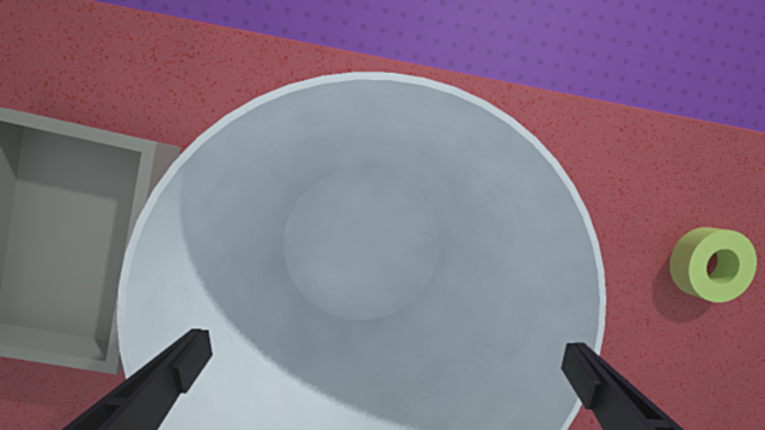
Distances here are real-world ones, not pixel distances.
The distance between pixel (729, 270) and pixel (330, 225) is 14.2 inches.
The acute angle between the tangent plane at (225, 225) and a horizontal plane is 83°.
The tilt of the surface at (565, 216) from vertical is 0°.
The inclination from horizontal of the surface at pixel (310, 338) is 74°.
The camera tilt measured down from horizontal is 82°.
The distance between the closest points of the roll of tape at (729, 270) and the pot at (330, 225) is 8.0 inches.
